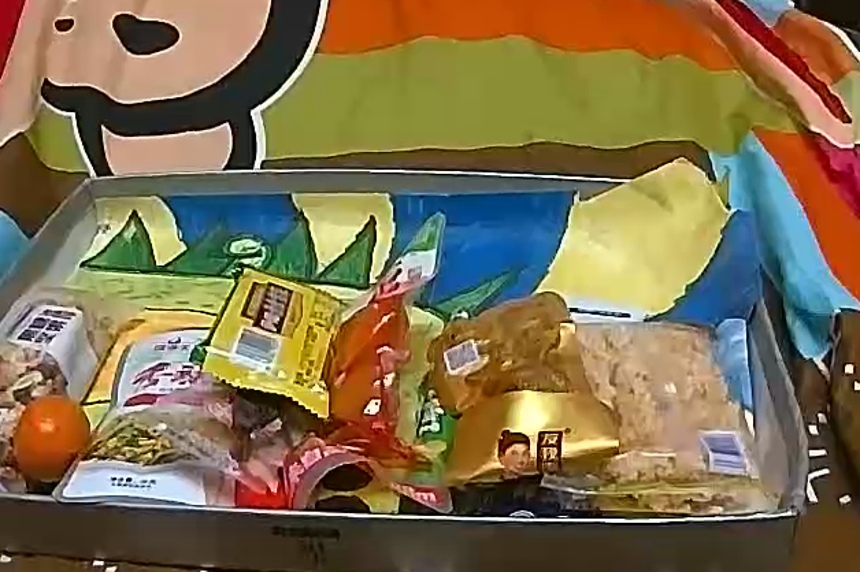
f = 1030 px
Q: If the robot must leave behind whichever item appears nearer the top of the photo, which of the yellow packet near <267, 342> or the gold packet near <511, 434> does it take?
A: The gold packet
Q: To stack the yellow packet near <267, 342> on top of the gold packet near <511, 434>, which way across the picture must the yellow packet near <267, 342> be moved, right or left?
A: Right
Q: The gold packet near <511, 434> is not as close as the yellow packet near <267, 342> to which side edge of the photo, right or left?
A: Left
